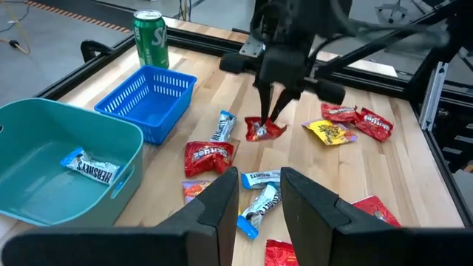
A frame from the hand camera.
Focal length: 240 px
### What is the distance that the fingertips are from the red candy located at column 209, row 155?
approximately 265 mm

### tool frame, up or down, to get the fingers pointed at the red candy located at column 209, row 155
down

